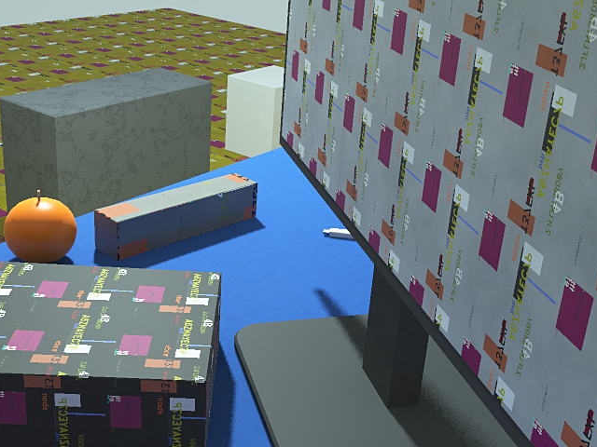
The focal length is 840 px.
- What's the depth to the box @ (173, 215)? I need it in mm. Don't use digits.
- eight hundred fifty-six millimetres
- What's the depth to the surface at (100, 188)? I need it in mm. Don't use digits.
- two thousand three hundred thirty-four millimetres
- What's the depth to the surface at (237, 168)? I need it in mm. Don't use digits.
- one thousand ninety-two millimetres
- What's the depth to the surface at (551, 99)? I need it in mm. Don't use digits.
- three hundred seventy-two millimetres
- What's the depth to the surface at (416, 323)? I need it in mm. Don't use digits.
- five hundred eighty-seven millimetres
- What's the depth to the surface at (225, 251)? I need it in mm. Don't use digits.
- eight hundred fifty-nine millimetres
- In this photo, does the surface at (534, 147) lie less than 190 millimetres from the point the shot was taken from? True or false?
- false
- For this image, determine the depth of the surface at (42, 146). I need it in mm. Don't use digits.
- two thousand two hundred two millimetres
